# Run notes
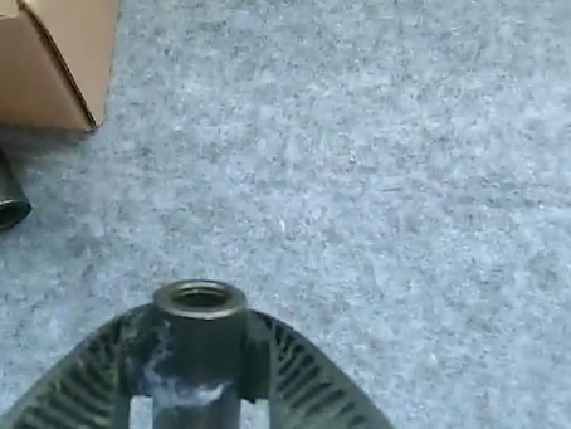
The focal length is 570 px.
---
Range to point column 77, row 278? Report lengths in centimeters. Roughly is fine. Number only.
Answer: 18
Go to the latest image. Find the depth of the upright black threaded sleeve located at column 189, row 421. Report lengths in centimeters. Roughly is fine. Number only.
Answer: 11
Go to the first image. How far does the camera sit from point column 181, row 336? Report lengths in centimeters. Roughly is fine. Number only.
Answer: 11
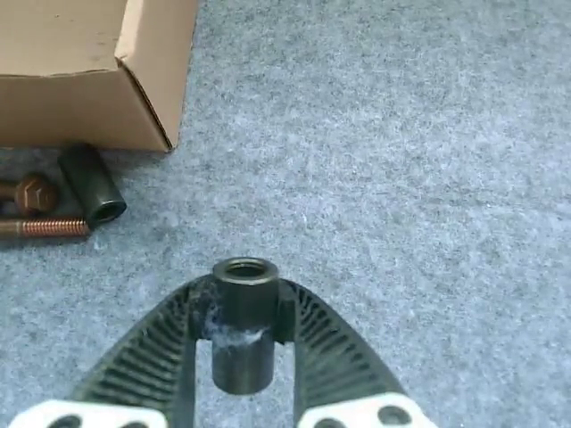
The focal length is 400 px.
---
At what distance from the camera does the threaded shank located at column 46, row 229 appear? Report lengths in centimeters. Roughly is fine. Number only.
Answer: 18
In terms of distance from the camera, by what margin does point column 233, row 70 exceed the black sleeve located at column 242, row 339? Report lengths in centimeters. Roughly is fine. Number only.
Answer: 11
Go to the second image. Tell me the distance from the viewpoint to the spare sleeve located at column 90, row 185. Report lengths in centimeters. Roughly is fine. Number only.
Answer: 18
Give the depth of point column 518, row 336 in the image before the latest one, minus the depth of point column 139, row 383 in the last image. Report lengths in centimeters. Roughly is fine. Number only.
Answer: 10
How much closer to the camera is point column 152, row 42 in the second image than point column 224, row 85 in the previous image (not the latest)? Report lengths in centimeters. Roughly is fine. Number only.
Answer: 5
